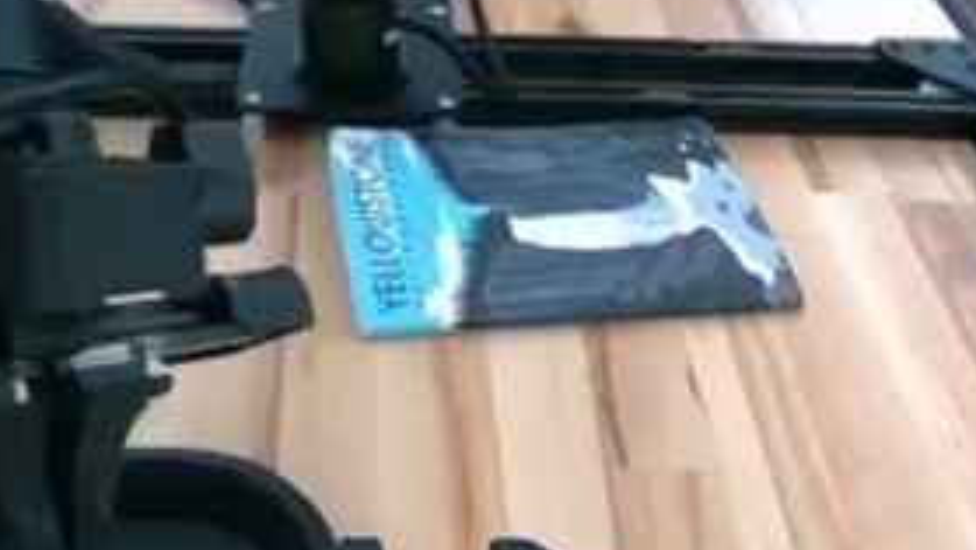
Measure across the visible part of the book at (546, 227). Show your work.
True size ≈ 22.0 cm
Edge pixels: (339, 234), (759, 220)
Size in pixels = √((759 − 339)² + (234 − 220)²) = 420 px
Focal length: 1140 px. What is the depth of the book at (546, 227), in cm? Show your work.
Distance from the camera = focal length × true size ÷ size in pixels = 1140 × 22.0 ÷ 420 = 59.7 cm
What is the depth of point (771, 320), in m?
0.55
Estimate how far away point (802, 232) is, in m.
0.60
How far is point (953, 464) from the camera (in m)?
0.48
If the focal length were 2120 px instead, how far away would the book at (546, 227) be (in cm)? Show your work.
Distance from the camera = focal length × true size ÷ size in pixels = 2120 × 22.0 ÷ 420 = 111.0 cm
